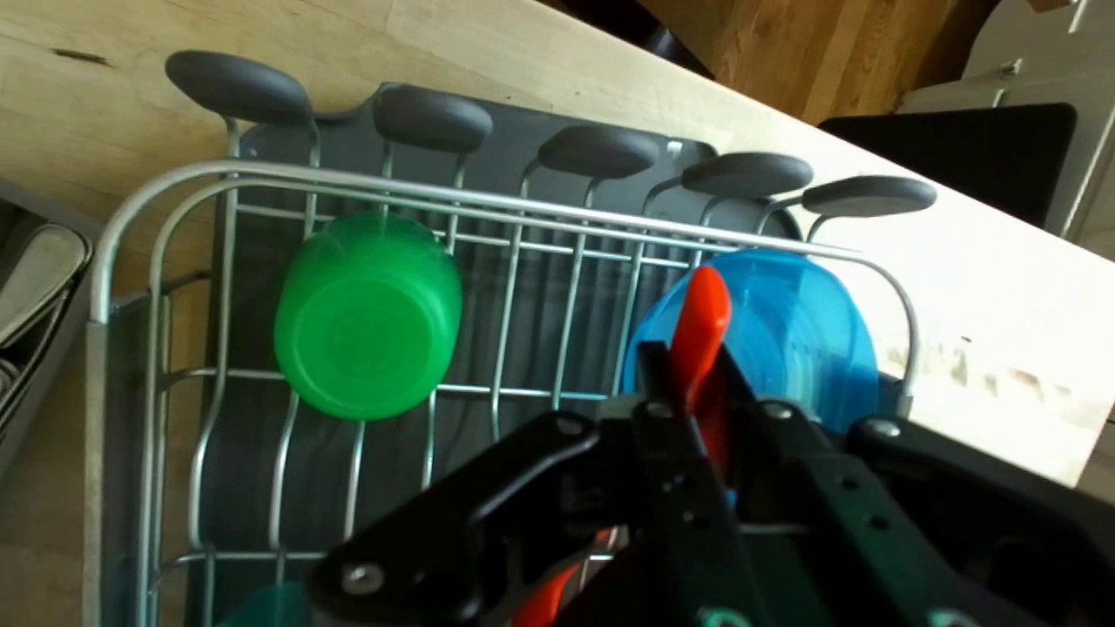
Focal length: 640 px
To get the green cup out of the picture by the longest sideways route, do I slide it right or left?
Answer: right
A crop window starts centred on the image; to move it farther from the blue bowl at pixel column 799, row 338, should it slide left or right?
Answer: left
